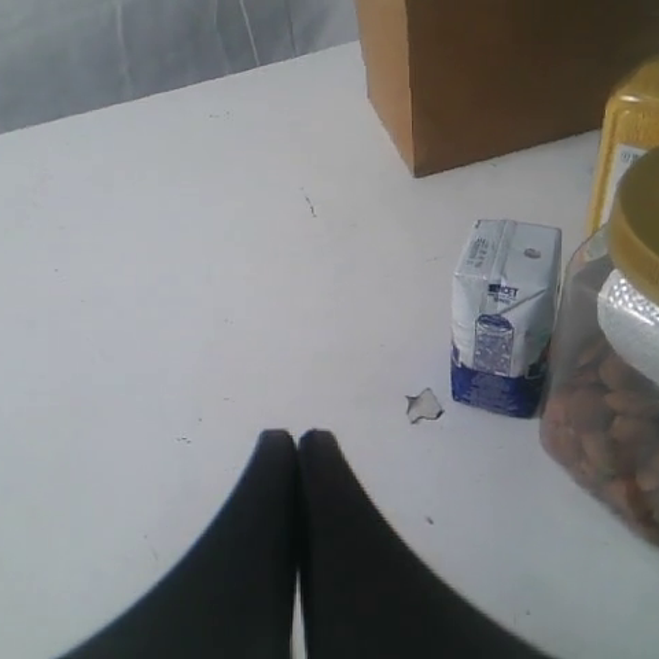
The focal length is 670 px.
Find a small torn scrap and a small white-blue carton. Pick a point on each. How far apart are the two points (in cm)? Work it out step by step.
Small torn scrap: pixel (423, 404), depth ≈ 38.5 cm
Small white-blue carton: pixel (505, 320), depth ≈ 32.1 cm
Gap across the image ≈ 5.6 cm
Depth gap = 38.5 − 32.1 = 6.4 cm
Distance = √(gap across the image² + depth gap²) = √(5.6² + 6.4²) = 8.5 cm
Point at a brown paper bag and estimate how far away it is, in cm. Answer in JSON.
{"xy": [496, 76], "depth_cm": 46.3}
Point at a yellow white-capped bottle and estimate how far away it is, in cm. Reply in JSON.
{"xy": [654, 124], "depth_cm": 34.5}
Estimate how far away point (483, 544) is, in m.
0.323
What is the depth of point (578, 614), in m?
0.295
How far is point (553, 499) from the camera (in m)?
0.334
